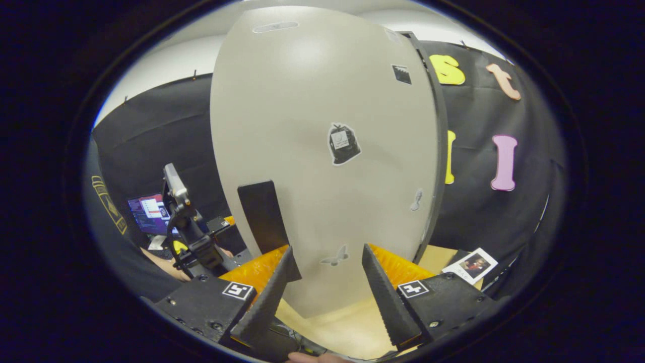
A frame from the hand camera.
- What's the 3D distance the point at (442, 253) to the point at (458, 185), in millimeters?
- 375 mm.
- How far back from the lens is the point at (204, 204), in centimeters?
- 91.7 cm.
